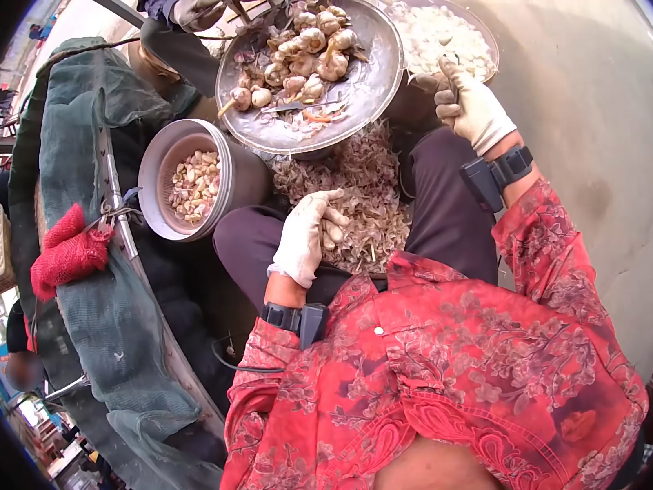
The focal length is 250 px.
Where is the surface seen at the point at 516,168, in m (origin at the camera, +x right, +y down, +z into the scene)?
(0.217, -0.086, 0.216)

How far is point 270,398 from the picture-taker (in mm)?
260

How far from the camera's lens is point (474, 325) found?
0.739 feet

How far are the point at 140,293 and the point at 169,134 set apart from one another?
42.2 centimetres

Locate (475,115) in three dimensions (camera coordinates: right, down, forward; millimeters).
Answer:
(176, -154, 230)

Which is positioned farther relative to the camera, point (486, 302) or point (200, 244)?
point (200, 244)

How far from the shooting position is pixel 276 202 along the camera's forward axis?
32.93 inches

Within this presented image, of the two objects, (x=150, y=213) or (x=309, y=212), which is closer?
(x=309, y=212)

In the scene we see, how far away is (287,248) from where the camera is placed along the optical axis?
1.132ft

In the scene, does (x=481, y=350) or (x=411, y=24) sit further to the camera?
(x=411, y=24)

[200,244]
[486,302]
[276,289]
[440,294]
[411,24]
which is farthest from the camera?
[200,244]

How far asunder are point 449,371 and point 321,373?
0.13m

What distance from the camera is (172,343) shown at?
0.42m

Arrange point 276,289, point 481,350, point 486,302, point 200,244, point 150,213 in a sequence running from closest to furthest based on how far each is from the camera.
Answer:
point 481,350
point 486,302
point 276,289
point 150,213
point 200,244

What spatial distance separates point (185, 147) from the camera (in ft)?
1.95

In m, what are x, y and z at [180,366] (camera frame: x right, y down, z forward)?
(-0.309, 0.256, 0.418)

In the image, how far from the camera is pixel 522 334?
0.17 meters

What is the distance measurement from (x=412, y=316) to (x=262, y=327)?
203 millimetres

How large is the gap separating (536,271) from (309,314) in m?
0.31

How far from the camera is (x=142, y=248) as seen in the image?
0.49 m

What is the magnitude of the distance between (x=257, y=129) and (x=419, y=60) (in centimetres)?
38.9

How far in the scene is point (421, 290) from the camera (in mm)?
298

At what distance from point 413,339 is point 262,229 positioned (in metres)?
0.30
